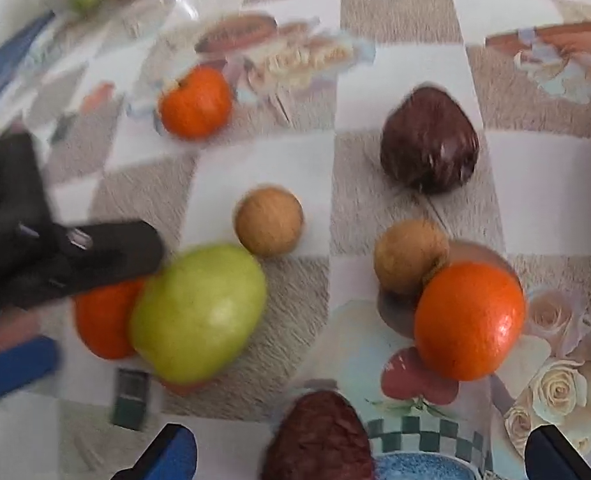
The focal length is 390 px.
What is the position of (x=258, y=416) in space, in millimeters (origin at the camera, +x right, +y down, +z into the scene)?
(-14, 61, 127)

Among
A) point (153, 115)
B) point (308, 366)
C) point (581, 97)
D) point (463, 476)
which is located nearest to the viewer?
point (463, 476)

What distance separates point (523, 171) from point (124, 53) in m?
0.277

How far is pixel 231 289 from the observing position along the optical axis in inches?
4.74

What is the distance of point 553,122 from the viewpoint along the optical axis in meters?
0.149

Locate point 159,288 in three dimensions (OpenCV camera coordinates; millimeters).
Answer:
(-44, 14, 119)

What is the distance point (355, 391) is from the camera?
0.402ft

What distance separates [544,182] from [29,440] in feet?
0.894

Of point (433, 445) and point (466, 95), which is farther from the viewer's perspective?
point (466, 95)

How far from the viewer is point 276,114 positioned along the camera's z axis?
0.609 feet

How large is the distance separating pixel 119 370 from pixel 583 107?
24.7 centimetres

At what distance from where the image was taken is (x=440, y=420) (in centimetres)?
11.1

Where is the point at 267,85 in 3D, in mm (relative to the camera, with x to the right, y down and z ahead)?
(-17, -82, 196)

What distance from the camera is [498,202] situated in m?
0.139

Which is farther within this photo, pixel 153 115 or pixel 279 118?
pixel 153 115

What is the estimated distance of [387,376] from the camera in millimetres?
122

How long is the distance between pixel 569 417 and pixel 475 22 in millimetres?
204

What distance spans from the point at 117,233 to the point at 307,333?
73 millimetres

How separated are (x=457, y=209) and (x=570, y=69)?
4.62 inches

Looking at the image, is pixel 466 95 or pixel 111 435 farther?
pixel 466 95

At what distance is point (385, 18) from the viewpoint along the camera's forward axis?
0.647 ft

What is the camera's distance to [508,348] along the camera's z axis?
9.5 cm

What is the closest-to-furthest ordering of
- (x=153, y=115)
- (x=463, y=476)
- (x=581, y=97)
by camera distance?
(x=463, y=476), (x=581, y=97), (x=153, y=115)
